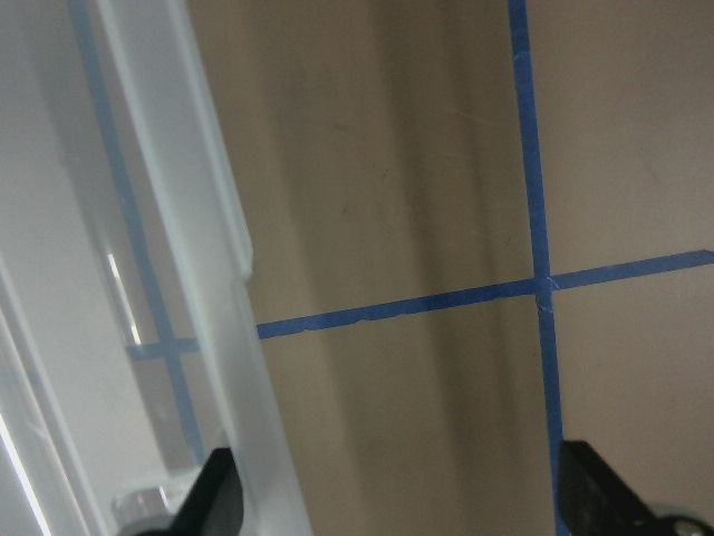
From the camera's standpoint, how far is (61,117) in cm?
29.1

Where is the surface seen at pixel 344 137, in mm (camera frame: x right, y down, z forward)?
(-9, -75, 298)

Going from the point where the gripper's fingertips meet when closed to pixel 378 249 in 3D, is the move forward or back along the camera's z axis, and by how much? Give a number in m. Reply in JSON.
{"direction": "forward", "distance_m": 0.154}

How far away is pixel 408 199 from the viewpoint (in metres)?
0.308

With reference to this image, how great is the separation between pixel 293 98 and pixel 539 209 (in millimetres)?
158

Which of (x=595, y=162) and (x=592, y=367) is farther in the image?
(x=592, y=367)

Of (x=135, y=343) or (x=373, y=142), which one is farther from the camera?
(x=135, y=343)

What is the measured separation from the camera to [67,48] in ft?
0.927

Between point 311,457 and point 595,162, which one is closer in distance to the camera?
point 595,162

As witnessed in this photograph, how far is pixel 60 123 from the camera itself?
0.958 feet

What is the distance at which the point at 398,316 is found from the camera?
12.80 inches

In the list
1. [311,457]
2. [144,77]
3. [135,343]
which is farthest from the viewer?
[311,457]

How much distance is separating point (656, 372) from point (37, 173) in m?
0.401

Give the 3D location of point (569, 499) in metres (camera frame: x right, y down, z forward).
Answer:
(0.056, 0.062, 0.138)

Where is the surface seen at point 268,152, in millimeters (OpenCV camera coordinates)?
(-52, -67, 299)

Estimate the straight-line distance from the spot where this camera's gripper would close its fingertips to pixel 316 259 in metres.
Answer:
0.172

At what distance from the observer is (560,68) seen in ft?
0.958

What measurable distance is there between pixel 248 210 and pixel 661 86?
24.8 cm

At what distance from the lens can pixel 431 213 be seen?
310mm

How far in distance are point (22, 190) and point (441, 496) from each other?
32.8cm

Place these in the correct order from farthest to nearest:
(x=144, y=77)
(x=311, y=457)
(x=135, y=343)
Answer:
1. (x=311, y=457)
2. (x=135, y=343)
3. (x=144, y=77)

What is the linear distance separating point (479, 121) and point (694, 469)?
11.16 inches

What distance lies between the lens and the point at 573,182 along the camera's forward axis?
30.7cm

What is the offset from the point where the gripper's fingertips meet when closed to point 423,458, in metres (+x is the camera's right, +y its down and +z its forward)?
(0.031, 0.071, 0.190)

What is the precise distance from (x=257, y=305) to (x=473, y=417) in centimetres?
15.9

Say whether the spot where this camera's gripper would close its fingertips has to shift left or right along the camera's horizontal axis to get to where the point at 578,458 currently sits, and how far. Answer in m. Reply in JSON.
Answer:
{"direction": "right", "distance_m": 0.045}

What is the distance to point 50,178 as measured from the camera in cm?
29.9
